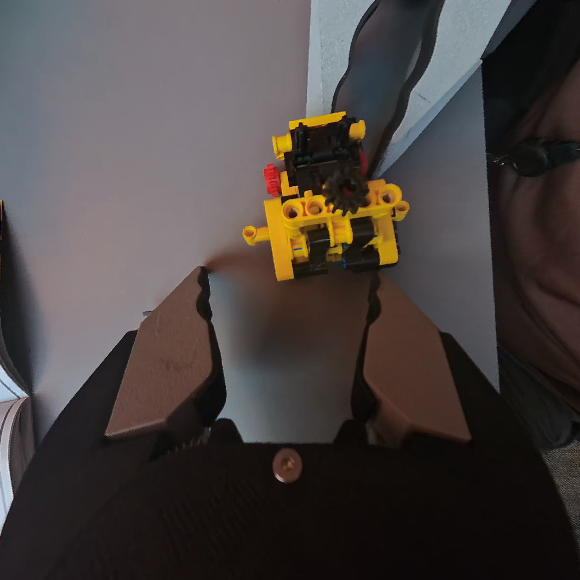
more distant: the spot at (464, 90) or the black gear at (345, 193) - the spot at (464, 90)
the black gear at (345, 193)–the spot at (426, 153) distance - 4.4 inches
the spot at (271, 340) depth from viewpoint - 5.9 inches
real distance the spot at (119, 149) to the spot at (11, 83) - 3.2 inches
